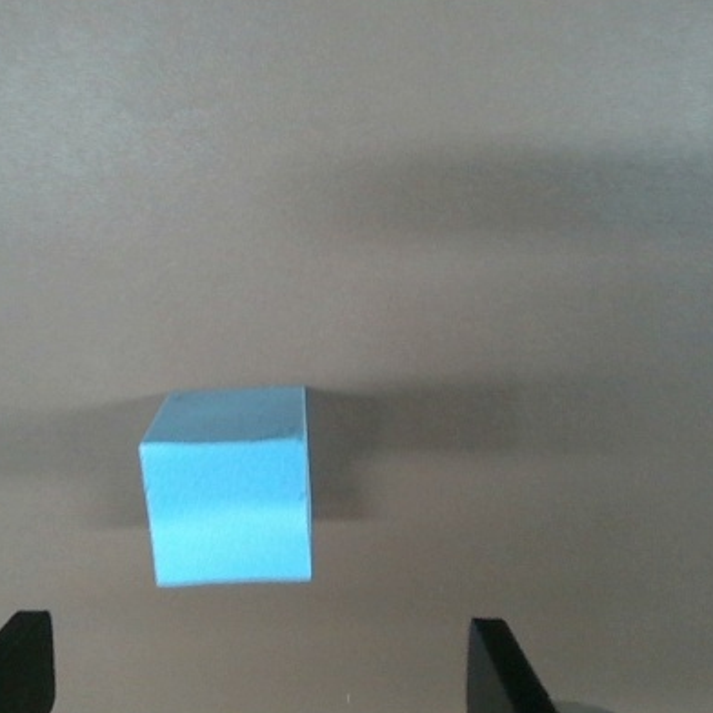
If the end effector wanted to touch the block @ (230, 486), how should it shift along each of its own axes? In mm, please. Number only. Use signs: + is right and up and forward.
-17, 20, 91

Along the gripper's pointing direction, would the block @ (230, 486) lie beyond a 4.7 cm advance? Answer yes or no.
Yes

